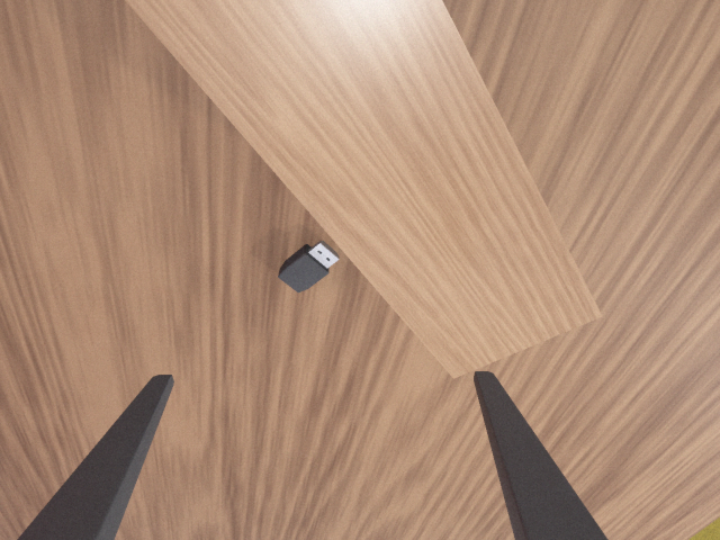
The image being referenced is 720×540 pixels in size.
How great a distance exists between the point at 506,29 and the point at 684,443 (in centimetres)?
34.9

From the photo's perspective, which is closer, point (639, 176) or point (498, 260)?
point (498, 260)

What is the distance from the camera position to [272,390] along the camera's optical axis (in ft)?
1.053

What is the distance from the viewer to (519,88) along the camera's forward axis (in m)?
0.199

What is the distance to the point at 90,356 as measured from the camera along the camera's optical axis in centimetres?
29.9

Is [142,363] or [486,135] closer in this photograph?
[486,135]

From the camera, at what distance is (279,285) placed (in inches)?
10.39

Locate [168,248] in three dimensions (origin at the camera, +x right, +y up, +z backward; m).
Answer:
(-0.102, 0.012, -0.248)

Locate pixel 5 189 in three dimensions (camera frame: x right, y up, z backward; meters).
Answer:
(-0.173, 0.039, -0.227)

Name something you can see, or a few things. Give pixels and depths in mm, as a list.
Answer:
- block (392, 160): 126 mm
- plug (307, 266): 243 mm

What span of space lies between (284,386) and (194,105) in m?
0.192

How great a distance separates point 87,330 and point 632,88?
0.318 metres

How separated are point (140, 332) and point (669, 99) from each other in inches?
11.99

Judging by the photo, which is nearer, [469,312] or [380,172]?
[380,172]

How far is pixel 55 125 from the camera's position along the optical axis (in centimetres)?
20.8

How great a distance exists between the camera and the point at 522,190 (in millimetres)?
132

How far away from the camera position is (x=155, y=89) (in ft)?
0.651

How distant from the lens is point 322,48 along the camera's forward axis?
0.359 ft
